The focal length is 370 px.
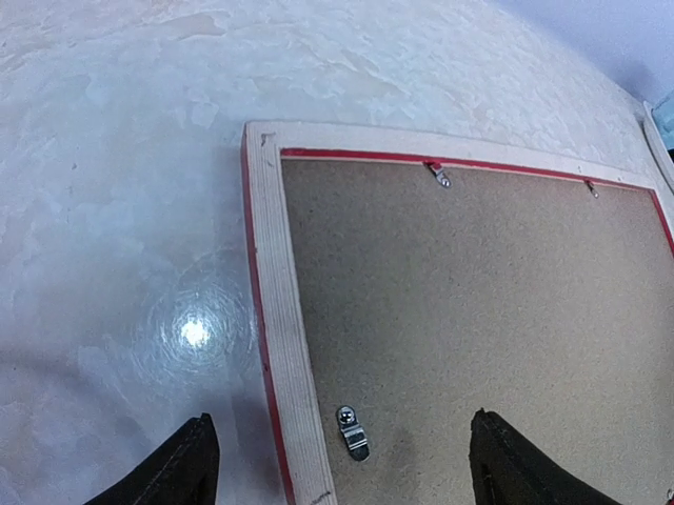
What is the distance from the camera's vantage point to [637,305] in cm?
23.5

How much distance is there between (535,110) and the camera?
11.25 inches

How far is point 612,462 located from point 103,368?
29.6 centimetres

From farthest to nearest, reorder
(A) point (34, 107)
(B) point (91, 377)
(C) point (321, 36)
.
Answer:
(C) point (321, 36)
(A) point (34, 107)
(B) point (91, 377)

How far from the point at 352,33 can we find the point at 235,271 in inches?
7.63

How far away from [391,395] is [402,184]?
0.102 m

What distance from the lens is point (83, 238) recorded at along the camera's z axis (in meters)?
0.134

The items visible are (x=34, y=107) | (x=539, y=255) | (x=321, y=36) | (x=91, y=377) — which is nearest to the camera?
(x=91, y=377)

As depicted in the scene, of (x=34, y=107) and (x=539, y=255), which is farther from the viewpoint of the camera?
(x=539, y=255)

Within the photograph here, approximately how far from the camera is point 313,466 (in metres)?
0.121

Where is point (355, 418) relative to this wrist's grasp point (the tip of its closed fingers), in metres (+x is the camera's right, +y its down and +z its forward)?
(0.006, 0.014, 0.043)

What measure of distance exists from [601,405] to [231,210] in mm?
249

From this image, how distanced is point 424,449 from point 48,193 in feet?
0.670

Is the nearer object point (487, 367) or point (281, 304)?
point (281, 304)

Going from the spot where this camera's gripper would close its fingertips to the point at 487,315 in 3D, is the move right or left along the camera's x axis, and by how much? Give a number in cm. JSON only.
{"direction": "right", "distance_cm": 7.4}

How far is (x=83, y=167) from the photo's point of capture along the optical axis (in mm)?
144

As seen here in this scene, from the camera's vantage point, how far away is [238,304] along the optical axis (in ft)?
0.487

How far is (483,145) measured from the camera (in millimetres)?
207

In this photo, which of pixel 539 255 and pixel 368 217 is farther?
pixel 539 255

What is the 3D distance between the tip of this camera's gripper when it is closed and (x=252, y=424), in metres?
0.055

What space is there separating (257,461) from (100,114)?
0.589ft

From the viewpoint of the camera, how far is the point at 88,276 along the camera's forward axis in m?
0.130

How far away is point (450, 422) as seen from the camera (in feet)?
0.491

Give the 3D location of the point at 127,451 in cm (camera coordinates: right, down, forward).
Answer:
(-8.1, 7.6, 11.3)

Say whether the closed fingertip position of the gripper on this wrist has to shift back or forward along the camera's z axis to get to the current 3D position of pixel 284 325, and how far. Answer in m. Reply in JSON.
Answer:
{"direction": "forward", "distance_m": 0.042}

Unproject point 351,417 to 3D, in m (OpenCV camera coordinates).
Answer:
(0.005, 0.064, 0.137)

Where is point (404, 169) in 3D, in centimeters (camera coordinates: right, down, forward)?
(3.5, -4.4, 19.0)
